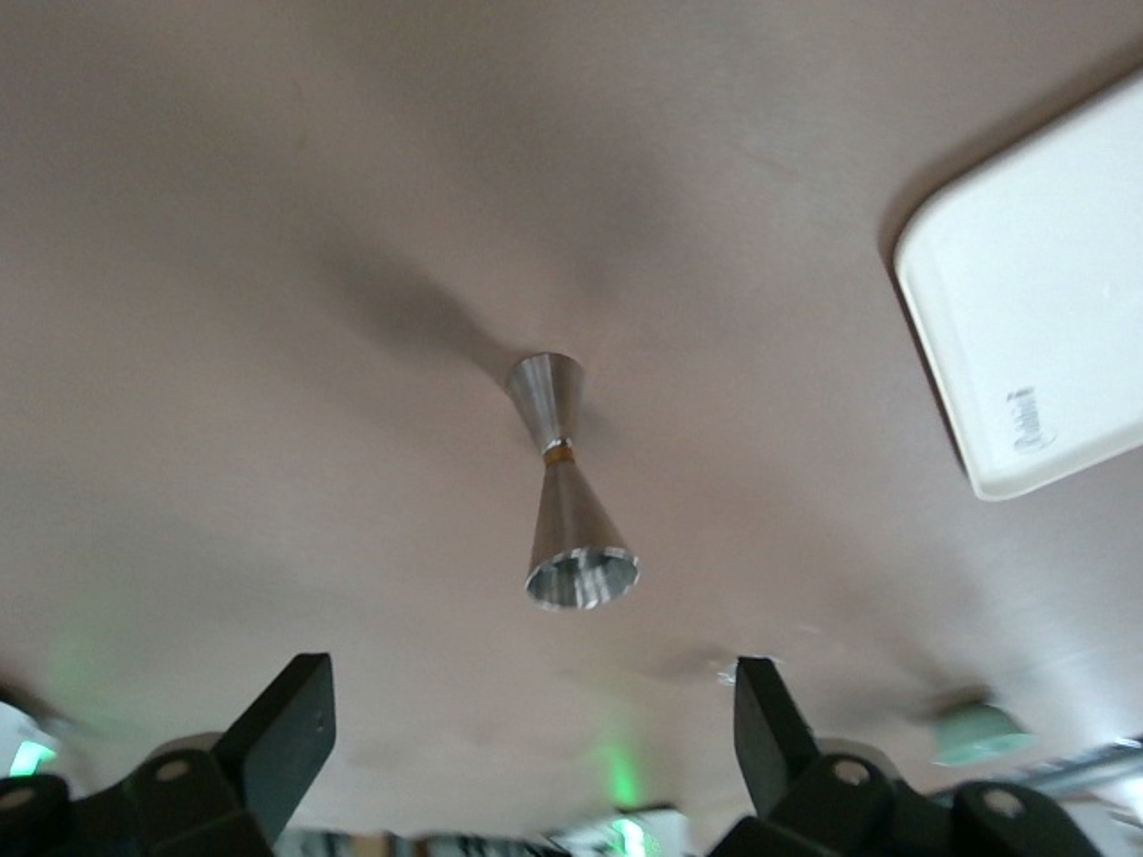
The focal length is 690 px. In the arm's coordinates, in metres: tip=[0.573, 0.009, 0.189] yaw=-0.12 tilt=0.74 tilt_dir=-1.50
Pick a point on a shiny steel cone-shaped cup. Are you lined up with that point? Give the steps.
Shiny steel cone-shaped cup: pixel (584, 566)
Where the gripper would land if lowered vertically: (471, 262)
Offset right in the picture: about 0.029 m
Offset up in the picture: about -0.086 m
Picture right, in the arm's axes = (cos(yaw), sin(yaw)) = (cos(-0.12), sin(-0.12)) = (0.993, -0.120)
Picture up, in the arm's axes = (-sin(yaw), cos(yaw)) = (0.120, 0.993)
Move = offset right * picture right + offset up * picture up = 0.029 * (0.993, -0.120) + (-0.086) * (0.120, 0.993) = (0.018, -0.089) m
New position = tip + move = (0.573, 0.009) + (0.018, -0.089) = (0.591, -0.080) m
Length of the move = sqrt(0.018^2 + (-0.089)^2) = 0.091 m
Lined up (within 0.02 m)? 0.091 >= 0.02, so no
